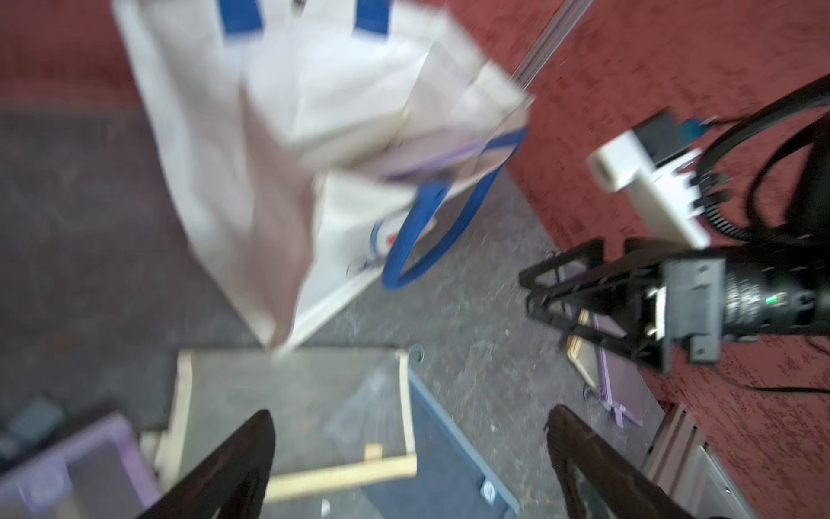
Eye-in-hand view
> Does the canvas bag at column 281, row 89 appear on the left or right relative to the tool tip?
left
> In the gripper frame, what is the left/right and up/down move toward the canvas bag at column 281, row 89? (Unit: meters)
0.128 left, then 0.097 up
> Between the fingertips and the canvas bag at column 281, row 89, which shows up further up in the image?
the canvas bag at column 281, row 89
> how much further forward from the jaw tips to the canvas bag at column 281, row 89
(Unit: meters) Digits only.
0.263
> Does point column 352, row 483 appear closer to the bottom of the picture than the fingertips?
yes
